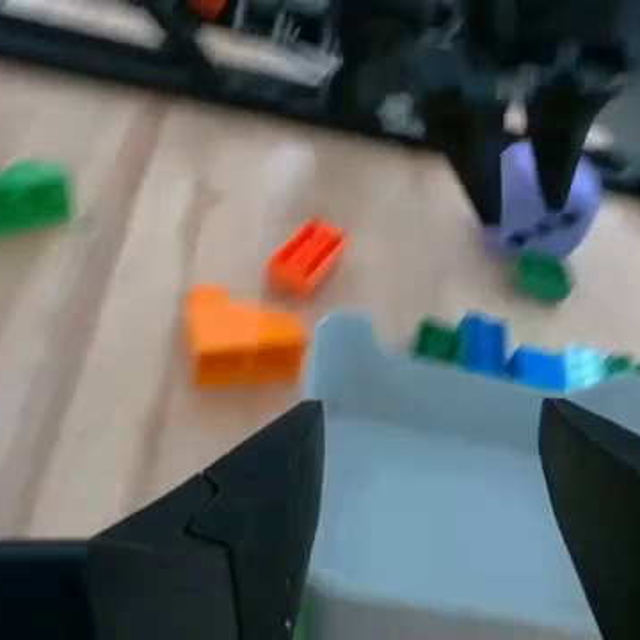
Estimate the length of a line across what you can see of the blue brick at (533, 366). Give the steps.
Real size ≈ 3.6 cm
Edge pixels: (511, 361), (565, 374)
Size in the image = √((565 − 511)² + (374 − 361)²) = 56 px
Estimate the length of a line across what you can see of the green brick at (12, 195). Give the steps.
Real size ≈ 3.7 cm
Edge pixels: (9, 170), (17, 230)
Size in the image = √((17 − 9)² + (230 − 170)²) = 61 px
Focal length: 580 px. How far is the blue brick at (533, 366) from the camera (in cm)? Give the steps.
Depth = focal length × real size ÷ size in the image = 580 × 3.6 ÷ 56 = 37.3 cm
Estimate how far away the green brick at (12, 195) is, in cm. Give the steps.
Depth = focal length × real size ÷ size in the image = 580 × 3.7 ÷ 61 = 35.2 cm
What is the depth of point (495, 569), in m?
0.296
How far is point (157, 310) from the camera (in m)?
0.358
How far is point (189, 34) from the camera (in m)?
0.509
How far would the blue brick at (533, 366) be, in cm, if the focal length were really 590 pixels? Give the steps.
Depth = focal length × real size ÷ size in the image = 590 × 3.6 ÷ 56 = 37.9 cm
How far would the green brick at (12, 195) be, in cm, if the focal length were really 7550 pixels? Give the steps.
Depth = focal length × real size ÷ size in the image = 7550 × 3.7 ÷ 61 = 458.0 cm
